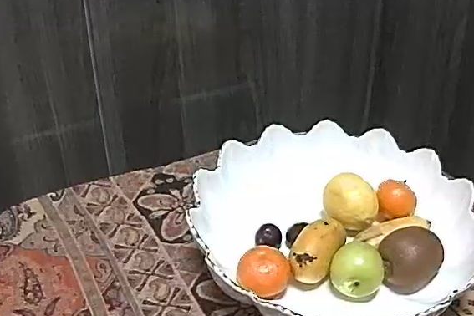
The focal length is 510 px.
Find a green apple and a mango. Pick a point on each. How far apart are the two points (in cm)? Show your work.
Green apple: at (355, 270), depth ≈ 42.1 cm
Mango: at (315, 250), depth ≈ 43.5 cm
Offset across the image ≈ 3.7 cm
Depth offset = 43.5 - 42.1 = 1.4 cm
Straight-line distance = sqrt(offset across the image^2 + depth offset^2) = sqrt(3.7^2 + 1.4^2) = 4.0 cm
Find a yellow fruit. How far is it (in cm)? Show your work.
Position in the image: (349, 200)
Edges: (326, 185), (377, 220)
Apparent span = sqrt((377 - 326)^2 + (220 - 185)^2) = 62 px
Actual span ≈ 6.2 cm
Depth = focal length * actual span / apparent span = 510 * 6.2 / 62 = 51.0 cm
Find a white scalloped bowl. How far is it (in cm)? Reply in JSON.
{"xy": [460, 272], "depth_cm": 40.9}
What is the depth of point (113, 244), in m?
0.522
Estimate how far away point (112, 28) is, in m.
0.601
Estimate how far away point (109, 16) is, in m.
0.591
